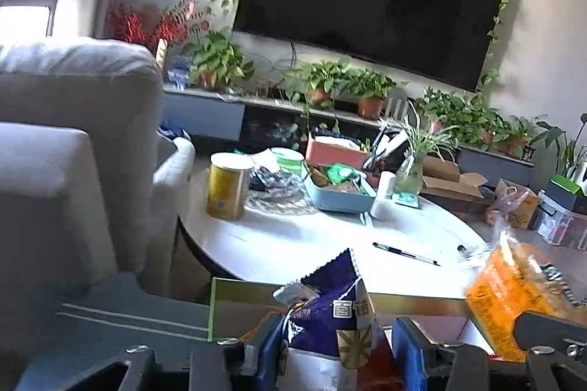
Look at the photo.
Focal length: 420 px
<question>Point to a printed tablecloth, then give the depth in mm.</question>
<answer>I can't tell, because I don't see any printed tablecloth.</answer>
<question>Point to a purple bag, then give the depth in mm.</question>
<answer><336, 328>, 129 mm</answer>
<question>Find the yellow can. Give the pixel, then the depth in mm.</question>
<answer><229, 186>, 767 mm</answer>
